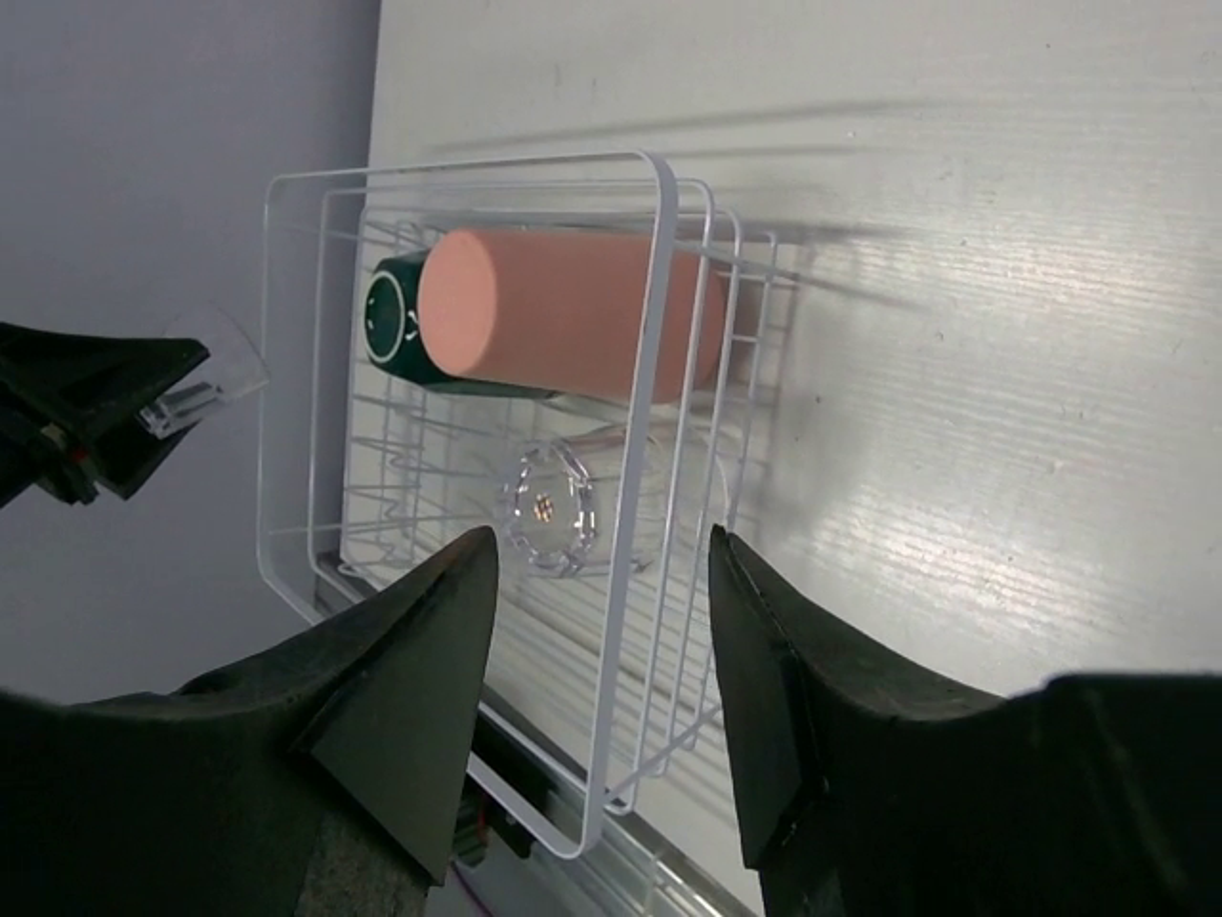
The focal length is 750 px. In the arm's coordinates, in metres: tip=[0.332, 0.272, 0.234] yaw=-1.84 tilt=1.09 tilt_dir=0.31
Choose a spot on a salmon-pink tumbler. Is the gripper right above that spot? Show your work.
Salmon-pink tumbler: at (537, 310)
Spot straight below the gripper: (1015, 485)
Error right in the image: about -0.134 m
Error up in the image: about 0.070 m
Image right, in the arm's axes = (cos(yaw), sin(yaw)) = (cos(-1.84), sin(-1.84)) = (-0.266, -0.964)
Image up, in the arm's axes = (-sin(yaw), cos(yaw)) = (0.964, -0.266)
Move = error right * image right + error up * image up = -0.134 * (-0.266, -0.964) + 0.070 * (0.964, -0.266) = (0.103, 0.111) m
New position = tip + move = (0.332, 0.272) + (0.103, 0.111) = (0.435, 0.383) m
Distance to move = sqrt(0.103^2 + 0.111^2) = 0.151 m
Lined up (within 0.02 m)? 0.151 >= 0.02, so no
